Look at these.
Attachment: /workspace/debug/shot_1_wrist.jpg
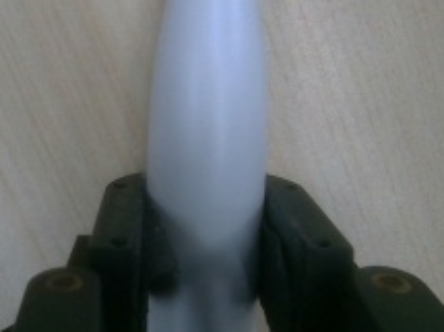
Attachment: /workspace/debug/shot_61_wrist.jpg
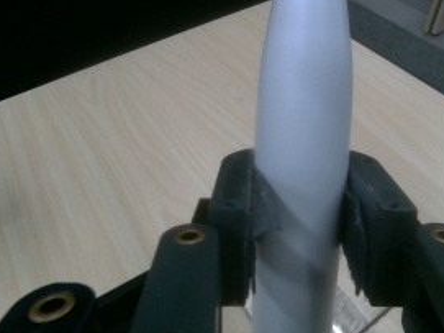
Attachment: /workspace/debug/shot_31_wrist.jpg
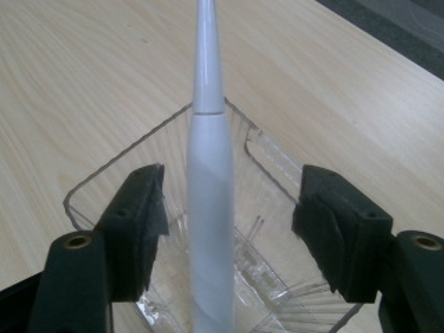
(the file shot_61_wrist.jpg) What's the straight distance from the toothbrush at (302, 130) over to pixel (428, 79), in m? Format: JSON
{"value_m": 1.409}
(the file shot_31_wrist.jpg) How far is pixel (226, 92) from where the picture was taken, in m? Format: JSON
{"value_m": 0.302}
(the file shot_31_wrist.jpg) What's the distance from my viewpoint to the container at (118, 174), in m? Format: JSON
{"value_m": 0.145}
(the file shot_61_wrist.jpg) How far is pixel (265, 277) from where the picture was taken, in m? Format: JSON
{"value_m": 0.095}
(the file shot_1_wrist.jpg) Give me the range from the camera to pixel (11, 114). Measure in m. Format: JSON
{"value_m": 0.109}
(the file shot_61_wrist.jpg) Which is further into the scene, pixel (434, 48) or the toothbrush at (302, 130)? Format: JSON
{"value": "pixel (434, 48)"}
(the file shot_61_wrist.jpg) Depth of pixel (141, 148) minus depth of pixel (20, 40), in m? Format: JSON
{"value_m": -0.134}
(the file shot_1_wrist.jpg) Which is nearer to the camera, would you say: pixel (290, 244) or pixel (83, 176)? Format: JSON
{"value": "pixel (290, 244)"}
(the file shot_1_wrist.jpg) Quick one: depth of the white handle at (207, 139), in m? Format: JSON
{"value_m": 0.084}
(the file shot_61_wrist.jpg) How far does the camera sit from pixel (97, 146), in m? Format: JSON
{"value_m": 0.425}
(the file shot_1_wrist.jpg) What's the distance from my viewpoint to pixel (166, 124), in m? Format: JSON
{"value_m": 0.086}
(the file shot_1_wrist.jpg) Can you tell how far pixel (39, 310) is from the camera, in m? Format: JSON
{"value_m": 0.060}
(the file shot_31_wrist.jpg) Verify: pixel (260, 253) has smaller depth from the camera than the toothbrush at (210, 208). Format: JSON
{"value": false}
